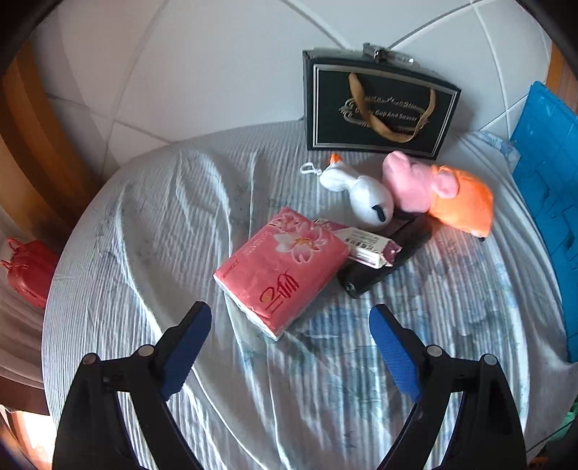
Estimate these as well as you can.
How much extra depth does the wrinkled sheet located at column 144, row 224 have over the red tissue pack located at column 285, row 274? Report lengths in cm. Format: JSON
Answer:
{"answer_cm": 11.6}
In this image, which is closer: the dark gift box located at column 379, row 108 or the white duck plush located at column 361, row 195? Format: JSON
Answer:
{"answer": "white duck plush"}
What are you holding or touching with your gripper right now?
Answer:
My gripper isn't holding or touching any object.
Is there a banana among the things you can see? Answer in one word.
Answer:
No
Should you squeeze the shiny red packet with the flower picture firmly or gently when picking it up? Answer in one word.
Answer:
Gently
